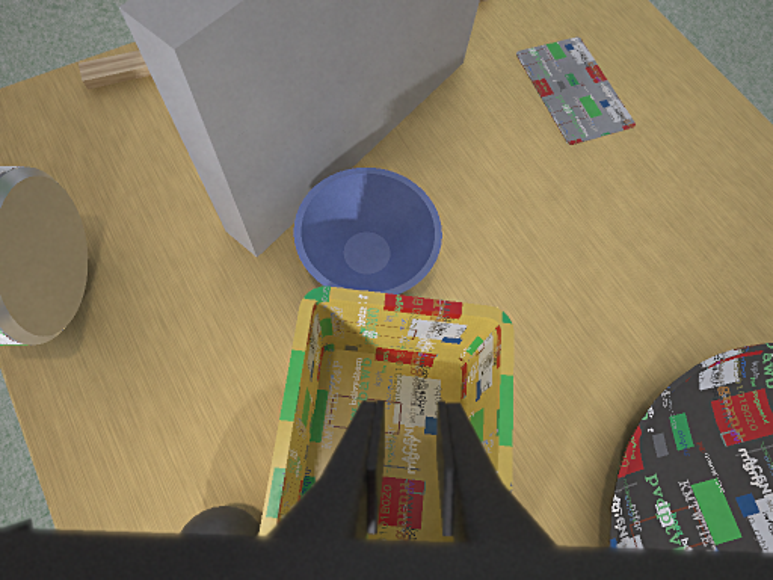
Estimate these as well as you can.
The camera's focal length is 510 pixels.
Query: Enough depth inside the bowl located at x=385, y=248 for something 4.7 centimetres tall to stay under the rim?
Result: no
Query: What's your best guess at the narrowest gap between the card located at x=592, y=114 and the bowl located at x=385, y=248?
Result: ~12.4 centimetres
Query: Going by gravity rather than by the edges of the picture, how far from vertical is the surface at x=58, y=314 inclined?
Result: ~0°
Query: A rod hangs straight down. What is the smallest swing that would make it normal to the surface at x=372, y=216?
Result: ~48°
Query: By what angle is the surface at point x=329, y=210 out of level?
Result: ~52°
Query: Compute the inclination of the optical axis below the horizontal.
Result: ~68°
